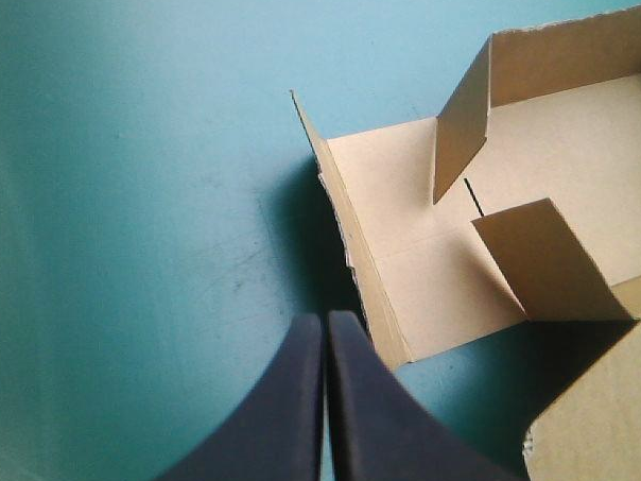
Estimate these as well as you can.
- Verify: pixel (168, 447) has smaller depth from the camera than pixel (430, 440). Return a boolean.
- False
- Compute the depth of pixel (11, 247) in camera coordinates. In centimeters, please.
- 35.0 cm
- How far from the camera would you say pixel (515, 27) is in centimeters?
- 51.4 cm
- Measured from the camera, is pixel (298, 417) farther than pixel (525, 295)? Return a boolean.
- False
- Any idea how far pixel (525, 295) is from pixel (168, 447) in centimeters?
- 26.1 cm
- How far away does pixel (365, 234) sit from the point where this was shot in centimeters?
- 39.5 cm
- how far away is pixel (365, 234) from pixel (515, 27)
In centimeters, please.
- 28.7 cm
